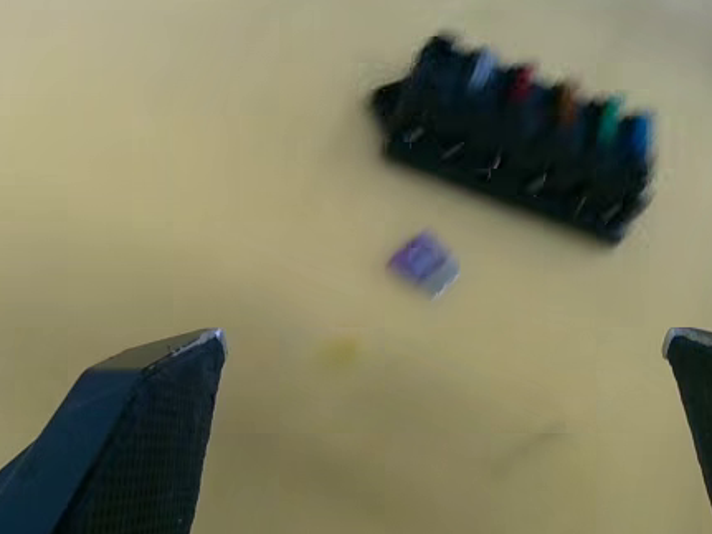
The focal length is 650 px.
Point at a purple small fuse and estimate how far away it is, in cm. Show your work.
Pixel: (423, 260)
Opposite edges: (404, 245), (446, 287)
Size in the image = √((446 − 404)² + (287 − 245)²) = 59 px
Actual size ≈ 2.0 cm
Distance from the camera = focal length × actual size ÷ size in the image = 650 × 2.0 ÷ 59 = 22.0 cm
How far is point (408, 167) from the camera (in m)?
0.240
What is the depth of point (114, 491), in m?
0.064
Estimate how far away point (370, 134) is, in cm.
24.6
